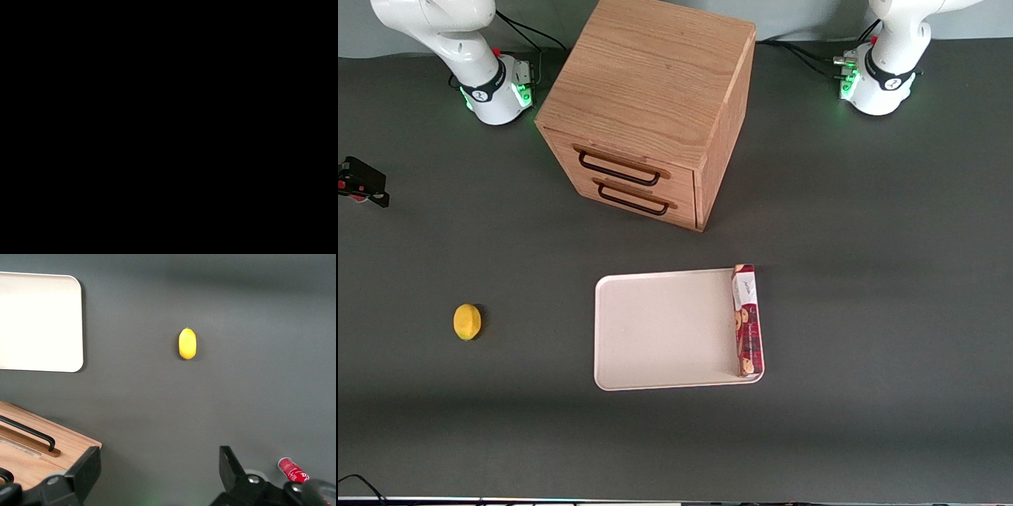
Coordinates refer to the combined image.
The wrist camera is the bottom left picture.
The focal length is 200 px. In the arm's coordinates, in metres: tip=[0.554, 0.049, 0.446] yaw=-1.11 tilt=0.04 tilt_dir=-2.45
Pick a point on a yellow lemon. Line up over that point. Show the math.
Yellow lemon: pixel (187, 343)
Where the gripper would land: (166, 373)
Offset right in the image ≈ 0.060 m
Offset up in the image ≈ 0.085 m
Image right, in the arm's axes = (cos(yaw), sin(yaw)) = (cos(-1.11), sin(-1.11)) = (0.445, -0.896)
Image up, in the arm's axes = (-sin(yaw), cos(yaw)) = (0.896, 0.445)
Move = offset right × image right + offset up × image up = 0.060 × (0.445, -0.896) + 0.085 × (0.896, 0.445) = (0.103, -0.016) m
Target = tip + move = (0.554, 0.049) + (0.103, -0.016) = (0.657, 0.033) m
Length of the move = √(0.103² + (-0.016)²) = 0.104 m
Lined up already (within 0.02 m)? 0.104 ≥ 0.02, so no
